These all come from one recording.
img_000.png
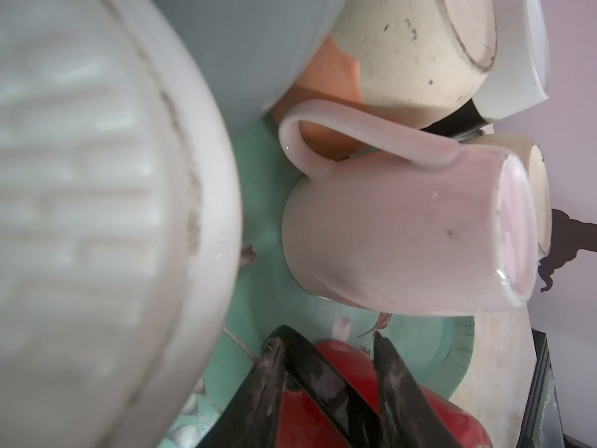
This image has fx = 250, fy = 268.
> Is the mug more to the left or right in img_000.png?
Right.
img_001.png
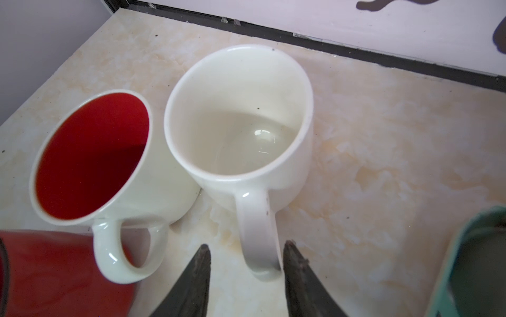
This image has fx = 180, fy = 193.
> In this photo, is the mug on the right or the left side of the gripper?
Left.
